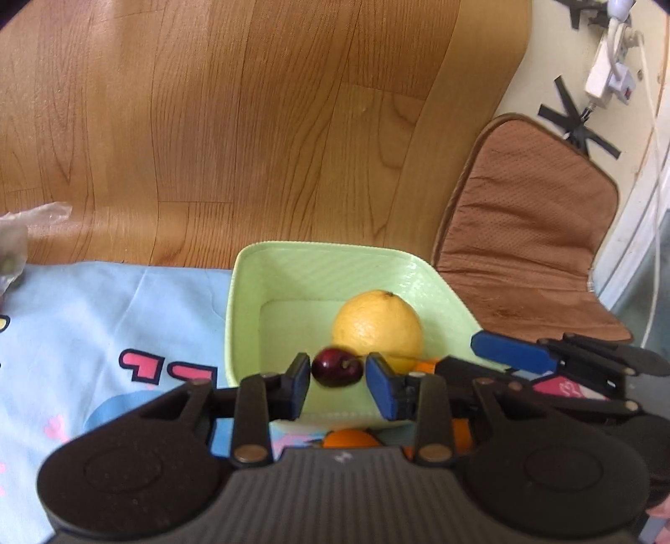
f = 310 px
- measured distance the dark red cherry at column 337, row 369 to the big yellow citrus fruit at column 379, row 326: 2.1 inches
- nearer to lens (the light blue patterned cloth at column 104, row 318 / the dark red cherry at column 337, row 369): the dark red cherry
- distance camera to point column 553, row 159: 12.4 inches
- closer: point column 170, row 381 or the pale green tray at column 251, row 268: point column 170, row 381
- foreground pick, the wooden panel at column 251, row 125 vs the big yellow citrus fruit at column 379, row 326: the big yellow citrus fruit
